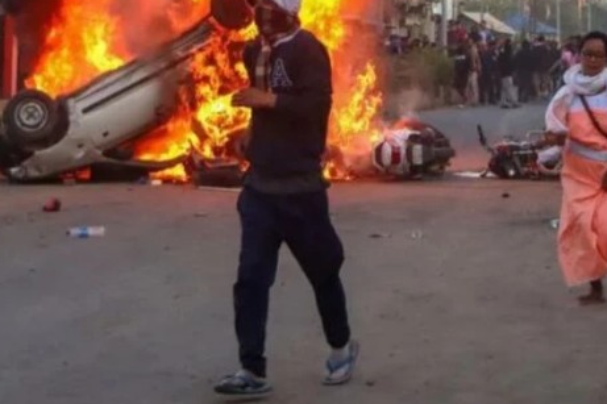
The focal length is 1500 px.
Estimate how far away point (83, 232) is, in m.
11.906
